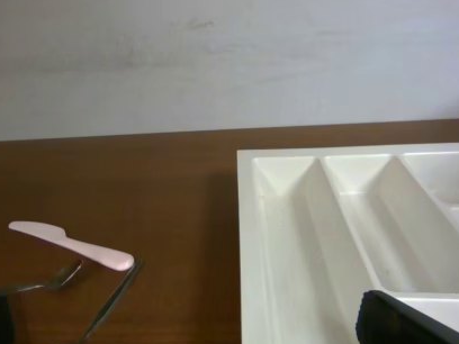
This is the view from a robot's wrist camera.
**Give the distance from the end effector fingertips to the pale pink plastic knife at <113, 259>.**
27.8 cm

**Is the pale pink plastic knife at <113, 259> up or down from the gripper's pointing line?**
down

